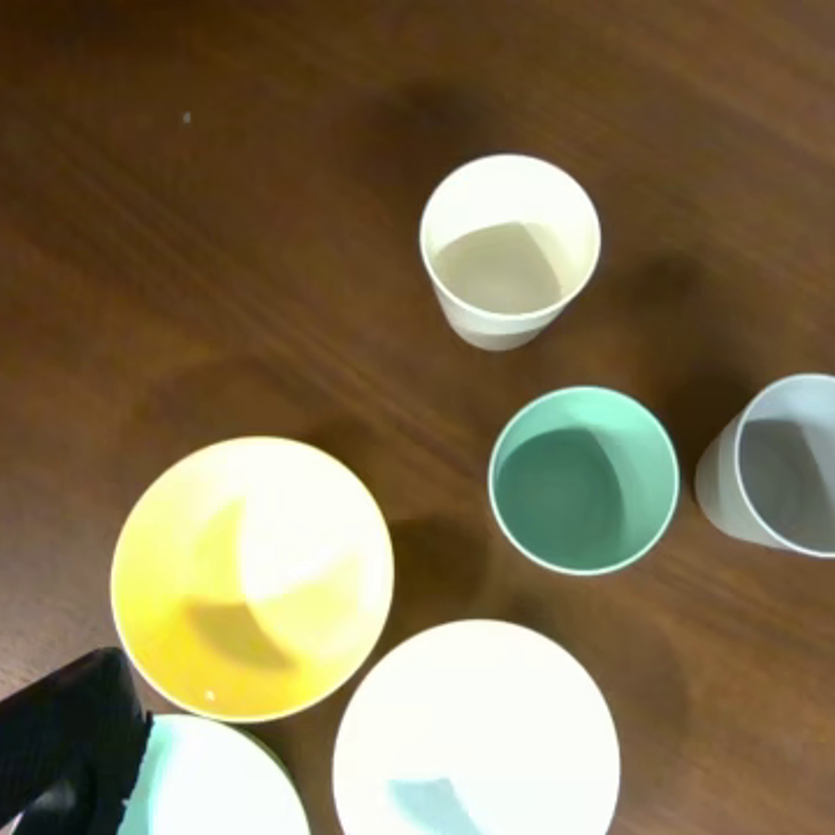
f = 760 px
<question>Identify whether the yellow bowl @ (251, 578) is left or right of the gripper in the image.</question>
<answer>From what I can see, left.</answer>
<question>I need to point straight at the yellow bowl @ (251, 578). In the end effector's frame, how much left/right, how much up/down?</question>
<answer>You'd move 12 cm to the left and 16 cm down.</answer>
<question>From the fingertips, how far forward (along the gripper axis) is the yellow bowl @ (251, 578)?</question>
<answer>22 cm along the approach axis.</answer>
